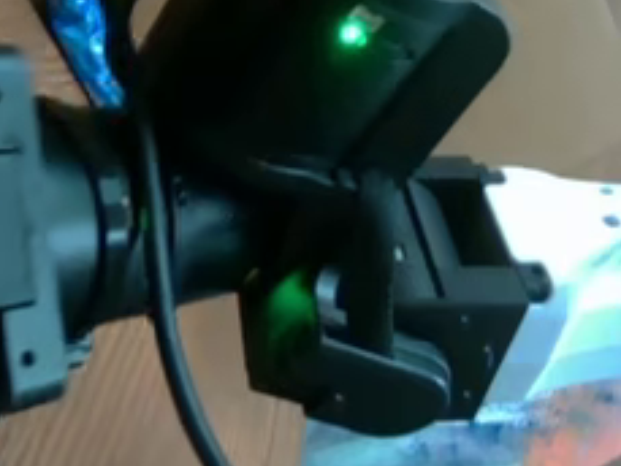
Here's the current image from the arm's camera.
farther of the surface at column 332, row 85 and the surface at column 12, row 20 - The surface at column 12, row 20
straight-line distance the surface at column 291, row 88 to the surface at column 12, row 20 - 551 millimetres
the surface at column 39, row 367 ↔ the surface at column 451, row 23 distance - 112 millimetres
